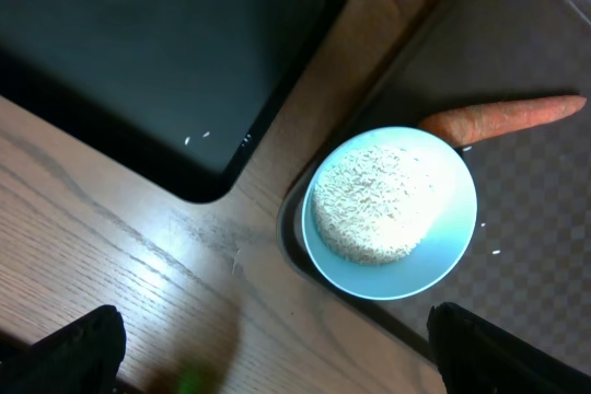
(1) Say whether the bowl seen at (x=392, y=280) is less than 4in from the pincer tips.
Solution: No
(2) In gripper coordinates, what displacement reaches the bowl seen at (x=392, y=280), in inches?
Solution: 3.5in right / 3.9in down / 5.5in forward
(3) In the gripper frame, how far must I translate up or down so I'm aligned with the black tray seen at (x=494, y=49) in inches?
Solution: 2.2in up
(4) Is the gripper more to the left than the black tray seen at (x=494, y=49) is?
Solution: Yes
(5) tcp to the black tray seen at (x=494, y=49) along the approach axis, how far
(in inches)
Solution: 8.5in
